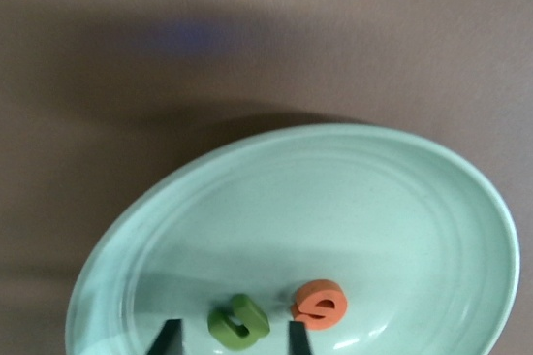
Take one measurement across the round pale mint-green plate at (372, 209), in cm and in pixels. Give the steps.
True span ≈ 18.3 cm
Opposite edges: (67, 322), (516, 236)
Span in pixels = sqrt((516 - 67)^2 + (322 - 236)^2) = 457 px
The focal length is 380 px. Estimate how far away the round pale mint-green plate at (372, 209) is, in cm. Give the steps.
Depth = focal length * true span / span in pixels = 380 * 18.3 / 457 = 15.2 cm
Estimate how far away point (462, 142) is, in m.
0.163
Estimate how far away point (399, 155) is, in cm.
14.4
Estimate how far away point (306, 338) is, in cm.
14.0
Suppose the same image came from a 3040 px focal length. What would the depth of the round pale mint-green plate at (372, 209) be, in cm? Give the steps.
Depth = focal length * true span / span in pixels = 3040 * 18.3 / 457 = 121.7 cm
